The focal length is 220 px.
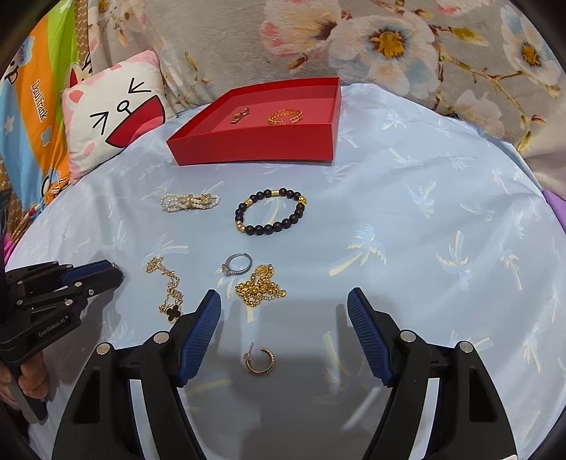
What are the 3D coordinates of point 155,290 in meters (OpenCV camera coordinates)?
(-0.107, 0.043, 0.155)

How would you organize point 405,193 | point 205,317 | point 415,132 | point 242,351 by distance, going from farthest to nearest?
point 415,132 > point 405,193 > point 242,351 > point 205,317

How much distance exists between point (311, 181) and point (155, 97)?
0.554m

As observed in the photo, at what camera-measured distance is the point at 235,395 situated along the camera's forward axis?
101mm

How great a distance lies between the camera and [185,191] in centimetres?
24.9

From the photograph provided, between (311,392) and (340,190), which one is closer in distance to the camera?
(311,392)

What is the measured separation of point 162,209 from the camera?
230 mm

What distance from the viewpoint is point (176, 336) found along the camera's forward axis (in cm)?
7.2

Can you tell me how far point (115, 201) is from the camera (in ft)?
0.862

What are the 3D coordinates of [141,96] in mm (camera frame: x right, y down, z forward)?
(-391, -389, 408)

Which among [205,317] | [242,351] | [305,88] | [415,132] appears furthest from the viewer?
[305,88]

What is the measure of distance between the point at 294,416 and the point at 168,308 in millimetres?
116

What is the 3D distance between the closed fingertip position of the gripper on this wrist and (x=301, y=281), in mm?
26

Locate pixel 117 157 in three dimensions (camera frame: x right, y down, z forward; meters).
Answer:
(-0.433, -0.208, 0.420)

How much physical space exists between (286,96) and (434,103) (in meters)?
0.314

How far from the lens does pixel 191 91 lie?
49.0cm

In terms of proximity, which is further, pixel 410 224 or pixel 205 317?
pixel 410 224

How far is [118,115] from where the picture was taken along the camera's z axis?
385mm

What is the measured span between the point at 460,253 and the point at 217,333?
0.201 meters

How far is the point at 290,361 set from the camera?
0.114m

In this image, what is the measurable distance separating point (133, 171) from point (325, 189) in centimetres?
35.4

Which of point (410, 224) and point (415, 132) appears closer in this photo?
point (410, 224)

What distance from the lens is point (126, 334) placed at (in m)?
0.127

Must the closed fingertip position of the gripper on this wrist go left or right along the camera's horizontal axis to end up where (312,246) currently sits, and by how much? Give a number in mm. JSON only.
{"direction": "right", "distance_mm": 21}

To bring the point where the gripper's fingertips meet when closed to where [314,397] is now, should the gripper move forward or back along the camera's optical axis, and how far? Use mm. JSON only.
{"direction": "back", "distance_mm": 31}

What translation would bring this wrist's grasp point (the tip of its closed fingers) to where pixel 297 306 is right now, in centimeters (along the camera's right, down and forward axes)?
(0.8, 0.9, 1.0)

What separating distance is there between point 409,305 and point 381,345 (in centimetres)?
7.6
